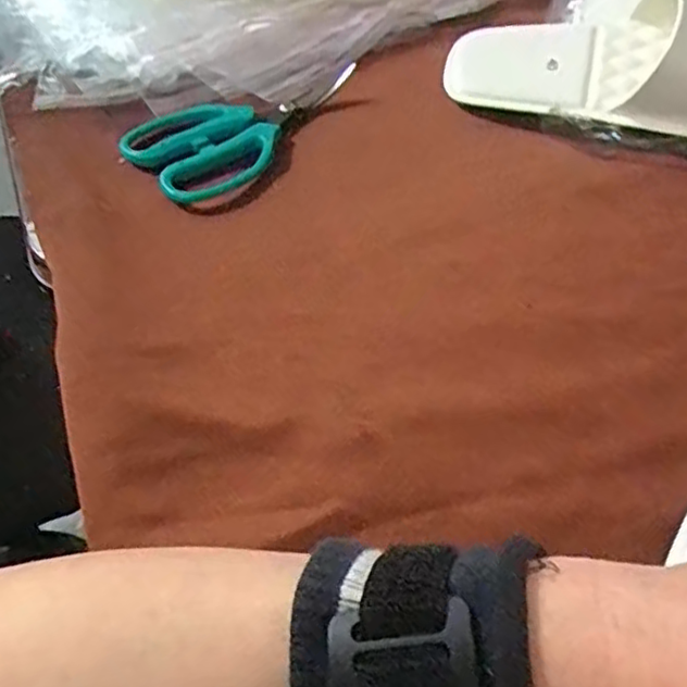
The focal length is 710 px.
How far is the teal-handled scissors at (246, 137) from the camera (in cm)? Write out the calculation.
Opposite edges: (117, 148), (350, 76)
True size across the view ≈ 14.7 cm
Size in the image = √((350 − 117)² + (148 − 76)²) = 244 px
Depth = focal length × true size ÷ size in the image = 710 × 14.7 ÷ 244 = 42.8 cm
